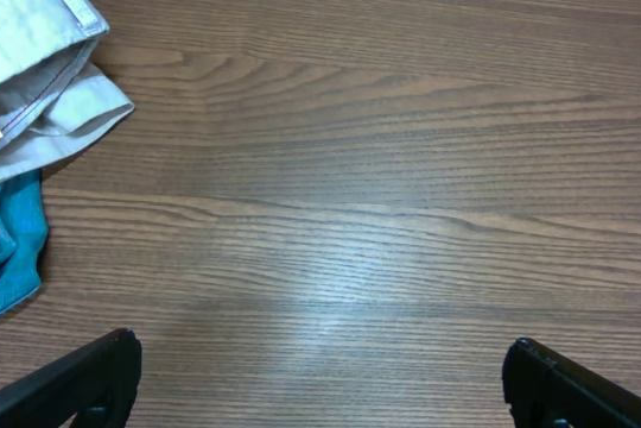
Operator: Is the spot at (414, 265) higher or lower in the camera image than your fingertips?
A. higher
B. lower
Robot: A
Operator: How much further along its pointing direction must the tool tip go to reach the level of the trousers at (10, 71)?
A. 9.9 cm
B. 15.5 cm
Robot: B
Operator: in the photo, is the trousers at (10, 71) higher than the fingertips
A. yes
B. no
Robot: A
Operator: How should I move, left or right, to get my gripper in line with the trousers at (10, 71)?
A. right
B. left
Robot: B
